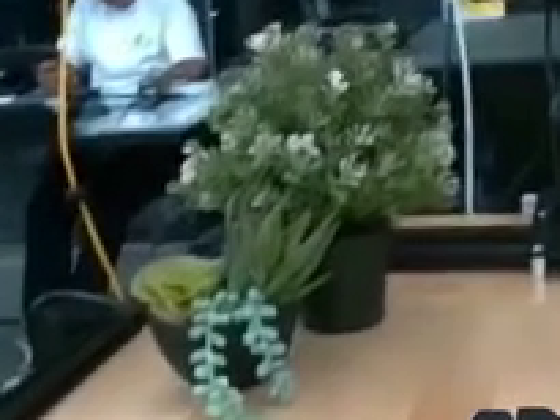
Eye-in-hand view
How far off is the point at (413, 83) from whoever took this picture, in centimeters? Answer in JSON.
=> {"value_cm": 61.9}
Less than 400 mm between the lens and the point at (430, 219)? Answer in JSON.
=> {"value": false}
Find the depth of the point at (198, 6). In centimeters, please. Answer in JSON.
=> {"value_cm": 309.3}
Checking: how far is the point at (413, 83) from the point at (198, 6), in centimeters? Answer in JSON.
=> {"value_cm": 256.5}
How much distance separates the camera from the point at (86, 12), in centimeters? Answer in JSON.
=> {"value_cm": 275.2}
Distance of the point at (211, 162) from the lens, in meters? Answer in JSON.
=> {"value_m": 0.623}
